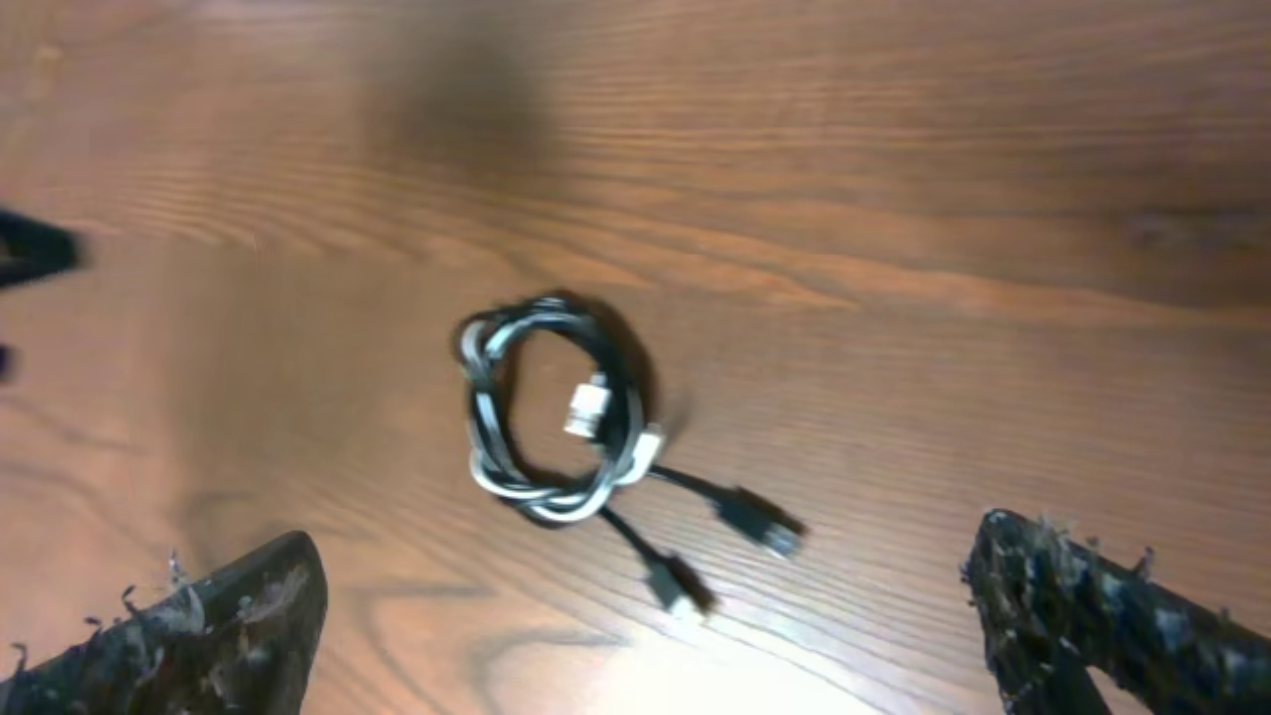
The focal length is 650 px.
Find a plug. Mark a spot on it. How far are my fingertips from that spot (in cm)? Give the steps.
Where the fingertips would meet: pixel (628, 591), depth ≈ 9.5 cm
Plug: pixel (747, 513), depth ≈ 29.8 cm
Ahead = object depth − fingertip depth = 29.8 − 9.5 = 20.3 cm
Right of the fingertips ≈ 5.5 cm
Down from the fingertips ≈ 3.9 cm
Total distance = √(ahead² + right² + down²) = √(20.3² + 5.5² + 3.9²) = 21.4 cm
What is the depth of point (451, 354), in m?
0.400
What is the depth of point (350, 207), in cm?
46.6
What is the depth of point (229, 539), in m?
0.468
